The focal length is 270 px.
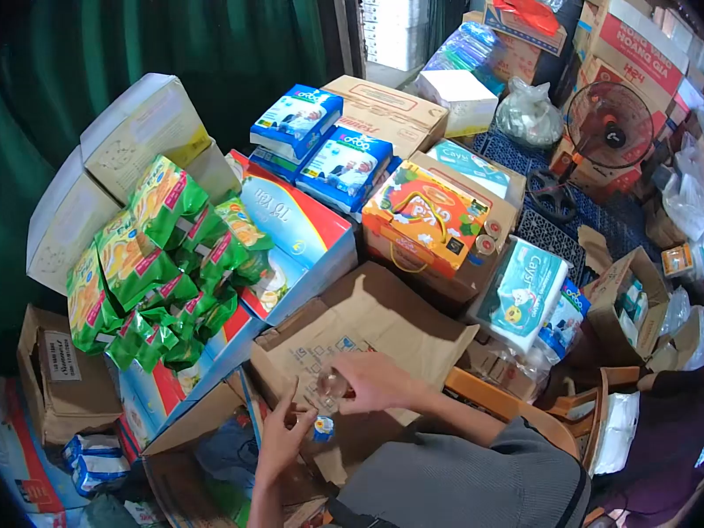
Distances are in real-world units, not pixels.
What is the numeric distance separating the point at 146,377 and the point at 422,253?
75.0cm

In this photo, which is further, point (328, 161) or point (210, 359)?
point (328, 161)

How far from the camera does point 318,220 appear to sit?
60.7cm

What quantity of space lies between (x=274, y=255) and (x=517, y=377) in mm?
761

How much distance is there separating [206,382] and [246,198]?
1.555ft

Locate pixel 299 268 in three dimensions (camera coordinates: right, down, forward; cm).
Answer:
(-11.1, 0.9, 56.8)

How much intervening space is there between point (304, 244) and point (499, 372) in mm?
647

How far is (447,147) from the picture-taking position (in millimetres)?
835

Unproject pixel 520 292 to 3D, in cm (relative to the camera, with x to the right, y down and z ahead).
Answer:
(44.7, 7.7, 61.4)

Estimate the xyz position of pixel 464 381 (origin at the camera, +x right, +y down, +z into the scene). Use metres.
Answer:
(0.232, 0.246, 0.490)

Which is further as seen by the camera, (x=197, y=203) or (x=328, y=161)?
(x=328, y=161)

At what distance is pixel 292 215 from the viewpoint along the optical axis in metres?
0.63

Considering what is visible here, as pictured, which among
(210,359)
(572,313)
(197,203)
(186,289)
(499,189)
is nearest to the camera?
(197,203)

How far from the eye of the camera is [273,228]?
2.056 feet

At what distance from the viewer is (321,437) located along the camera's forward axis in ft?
1.31

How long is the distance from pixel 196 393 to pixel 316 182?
1.934ft

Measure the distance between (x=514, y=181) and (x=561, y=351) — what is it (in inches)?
25.92

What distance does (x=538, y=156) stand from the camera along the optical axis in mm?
1389

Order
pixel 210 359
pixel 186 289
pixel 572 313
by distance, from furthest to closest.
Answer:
1. pixel 572 313
2. pixel 210 359
3. pixel 186 289

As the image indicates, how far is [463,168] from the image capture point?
30.25 inches

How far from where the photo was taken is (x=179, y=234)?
335 mm

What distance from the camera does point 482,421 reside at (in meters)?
0.35

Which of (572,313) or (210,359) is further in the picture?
(572,313)
